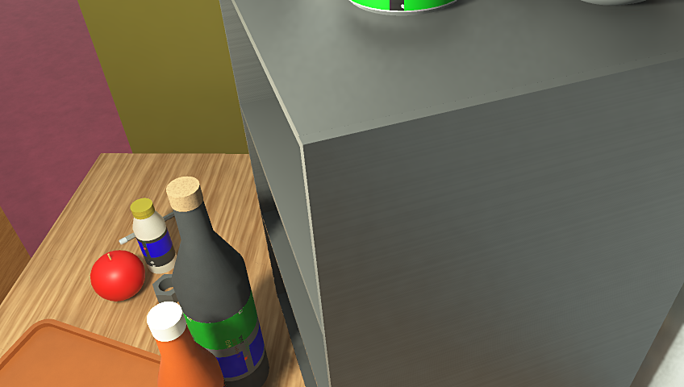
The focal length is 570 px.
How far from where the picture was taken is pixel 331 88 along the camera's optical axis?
0.990 ft

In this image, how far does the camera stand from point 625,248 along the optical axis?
408 mm

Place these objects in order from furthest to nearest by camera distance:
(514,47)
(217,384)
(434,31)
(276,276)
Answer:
(276,276), (217,384), (434,31), (514,47)

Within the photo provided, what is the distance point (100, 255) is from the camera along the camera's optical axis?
0.876 m

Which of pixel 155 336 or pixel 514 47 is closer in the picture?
pixel 514 47

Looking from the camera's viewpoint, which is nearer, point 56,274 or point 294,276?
point 294,276

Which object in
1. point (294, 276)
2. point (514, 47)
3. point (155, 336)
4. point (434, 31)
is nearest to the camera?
point (514, 47)

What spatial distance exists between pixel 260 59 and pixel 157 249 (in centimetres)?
54.2

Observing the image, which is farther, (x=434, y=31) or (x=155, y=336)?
(x=155, y=336)

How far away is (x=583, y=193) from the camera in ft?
1.156

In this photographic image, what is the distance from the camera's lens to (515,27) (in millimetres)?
346

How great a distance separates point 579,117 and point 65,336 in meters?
0.711

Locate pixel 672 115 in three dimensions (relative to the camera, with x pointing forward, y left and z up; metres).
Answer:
(0.333, -0.194, 0.046)

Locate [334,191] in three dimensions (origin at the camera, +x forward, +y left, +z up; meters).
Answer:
(0.287, 0.004, 0.001)

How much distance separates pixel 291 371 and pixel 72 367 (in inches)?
11.07

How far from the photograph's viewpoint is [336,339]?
0.365m

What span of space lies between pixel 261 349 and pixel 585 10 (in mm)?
496

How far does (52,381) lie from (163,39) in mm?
630

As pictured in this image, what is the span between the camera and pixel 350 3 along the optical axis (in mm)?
387

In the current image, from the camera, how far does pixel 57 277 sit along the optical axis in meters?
0.844

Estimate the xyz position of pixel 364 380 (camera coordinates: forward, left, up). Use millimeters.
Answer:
(407, -16, -134)

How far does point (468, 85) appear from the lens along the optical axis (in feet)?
0.974

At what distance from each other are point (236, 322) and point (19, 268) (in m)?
0.923
